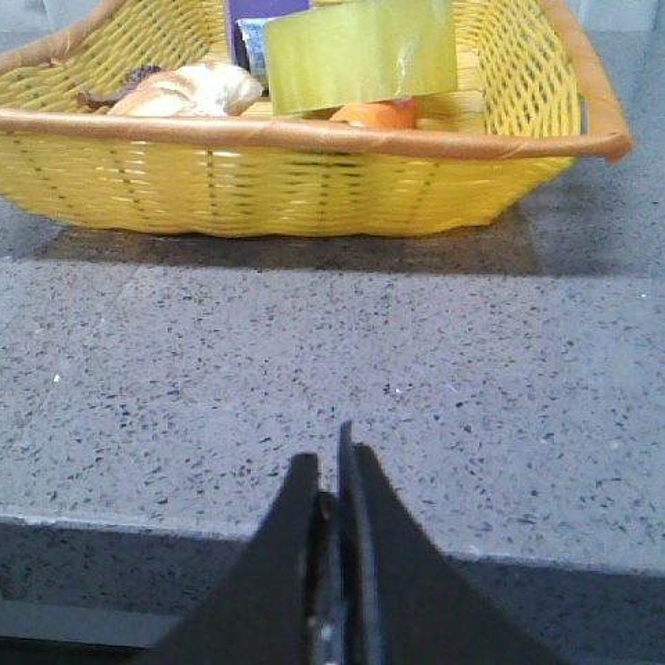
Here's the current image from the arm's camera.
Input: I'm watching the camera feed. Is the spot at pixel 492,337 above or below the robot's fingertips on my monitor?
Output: Above.
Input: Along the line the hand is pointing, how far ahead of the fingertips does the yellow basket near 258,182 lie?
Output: 175mm.
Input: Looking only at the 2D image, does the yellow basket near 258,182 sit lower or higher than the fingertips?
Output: Higher.
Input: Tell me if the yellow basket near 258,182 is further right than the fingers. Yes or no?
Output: No.
